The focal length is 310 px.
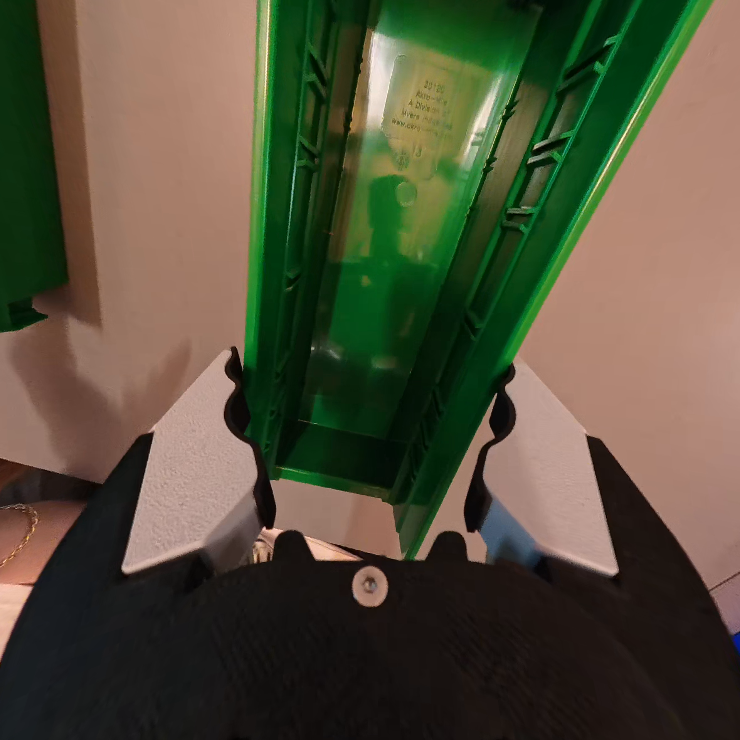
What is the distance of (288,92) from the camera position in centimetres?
10.0

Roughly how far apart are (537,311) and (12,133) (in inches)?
11.43

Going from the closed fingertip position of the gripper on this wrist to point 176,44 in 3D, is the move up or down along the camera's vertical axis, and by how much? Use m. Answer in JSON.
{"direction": "up", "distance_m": 0.168}

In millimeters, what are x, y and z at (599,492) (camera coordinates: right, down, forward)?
(51, 27, 69)

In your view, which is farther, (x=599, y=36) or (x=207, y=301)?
(x=207, y=301)

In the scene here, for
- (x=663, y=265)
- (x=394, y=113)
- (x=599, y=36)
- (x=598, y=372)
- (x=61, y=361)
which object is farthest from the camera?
(x=61, y=361)

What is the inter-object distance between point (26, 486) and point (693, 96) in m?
0.67

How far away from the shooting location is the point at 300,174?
12.1 centimetres

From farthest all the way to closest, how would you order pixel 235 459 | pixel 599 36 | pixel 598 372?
pixel 598 372, pixel 599 36, pixel 235 459

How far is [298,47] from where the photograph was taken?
99mm

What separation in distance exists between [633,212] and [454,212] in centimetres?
13.0

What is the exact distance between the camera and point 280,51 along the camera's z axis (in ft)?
0.30

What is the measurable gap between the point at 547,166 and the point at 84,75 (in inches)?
10.29

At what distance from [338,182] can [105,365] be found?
263 mm

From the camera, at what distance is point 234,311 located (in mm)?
247

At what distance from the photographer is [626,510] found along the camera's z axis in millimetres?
65

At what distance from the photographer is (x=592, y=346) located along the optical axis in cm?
24.5

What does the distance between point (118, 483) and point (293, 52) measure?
132 millimetres

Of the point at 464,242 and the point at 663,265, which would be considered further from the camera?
the point at 663,265

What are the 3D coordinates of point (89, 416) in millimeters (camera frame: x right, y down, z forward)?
(-275, 46, 304)

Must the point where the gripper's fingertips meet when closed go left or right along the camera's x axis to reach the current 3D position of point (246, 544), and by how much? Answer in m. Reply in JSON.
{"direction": "left", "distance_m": 0.028}

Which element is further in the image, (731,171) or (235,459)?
(731,171)

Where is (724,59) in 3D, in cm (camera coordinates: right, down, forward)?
(18.9, -16.6, 16.6)

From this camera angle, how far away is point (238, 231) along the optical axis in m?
0.22

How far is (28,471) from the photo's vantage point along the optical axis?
356 millimetres

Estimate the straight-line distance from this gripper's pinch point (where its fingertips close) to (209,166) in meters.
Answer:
0.16

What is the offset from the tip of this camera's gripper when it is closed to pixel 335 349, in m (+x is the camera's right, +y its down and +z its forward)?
(-0.023, 0.001, 0.055)
